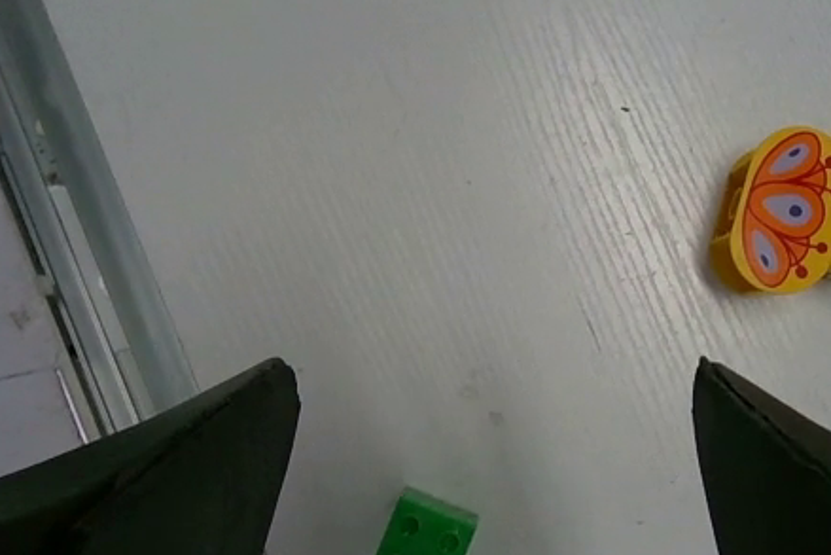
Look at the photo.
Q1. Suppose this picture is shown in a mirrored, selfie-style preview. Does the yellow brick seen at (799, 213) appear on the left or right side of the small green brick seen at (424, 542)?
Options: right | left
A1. left

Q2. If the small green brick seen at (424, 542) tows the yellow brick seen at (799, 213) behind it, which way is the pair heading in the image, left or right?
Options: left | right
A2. left

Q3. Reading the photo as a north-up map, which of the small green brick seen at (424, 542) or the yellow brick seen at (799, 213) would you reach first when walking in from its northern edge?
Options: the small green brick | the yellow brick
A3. the yellow brick

